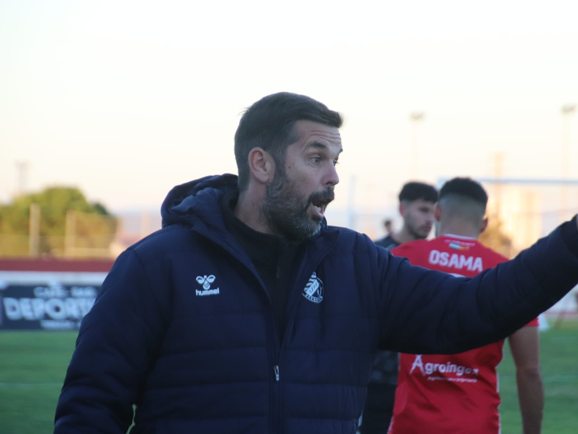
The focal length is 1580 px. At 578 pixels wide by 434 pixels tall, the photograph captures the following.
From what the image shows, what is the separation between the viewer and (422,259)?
8.09 m

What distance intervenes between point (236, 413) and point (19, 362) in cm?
2266

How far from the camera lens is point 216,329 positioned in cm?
470

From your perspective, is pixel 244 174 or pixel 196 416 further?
pixel 244 174

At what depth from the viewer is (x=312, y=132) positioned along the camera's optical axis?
17.0 ft

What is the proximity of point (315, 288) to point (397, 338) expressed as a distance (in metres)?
0.43

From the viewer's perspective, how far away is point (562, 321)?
163ft

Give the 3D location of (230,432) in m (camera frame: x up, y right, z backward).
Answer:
(-0.62, -0.17, -4.54)

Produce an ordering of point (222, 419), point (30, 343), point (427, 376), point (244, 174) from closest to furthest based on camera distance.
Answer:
point (222, 419), point (244, 174), point (427, 376), point (30, 343)

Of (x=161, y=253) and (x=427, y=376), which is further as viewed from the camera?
(x=427, y=376)

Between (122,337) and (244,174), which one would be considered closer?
(122,337)

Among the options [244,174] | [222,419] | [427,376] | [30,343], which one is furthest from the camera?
[30,343]

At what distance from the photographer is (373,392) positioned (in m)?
10.0

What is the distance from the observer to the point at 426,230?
12476 millimetres

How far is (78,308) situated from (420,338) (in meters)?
33.2

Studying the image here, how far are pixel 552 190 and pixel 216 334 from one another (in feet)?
145

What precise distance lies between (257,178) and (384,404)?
16.0ft

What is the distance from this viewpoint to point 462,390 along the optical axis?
24.3 feet

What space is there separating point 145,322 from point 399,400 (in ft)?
10.6

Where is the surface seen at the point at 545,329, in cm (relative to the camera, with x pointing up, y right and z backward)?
(-295, 675, -4138)

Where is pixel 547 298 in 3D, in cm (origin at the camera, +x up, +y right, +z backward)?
(-25, 78, -474)

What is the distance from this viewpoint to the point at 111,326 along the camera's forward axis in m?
4.63

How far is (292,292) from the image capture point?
4938 millimetres
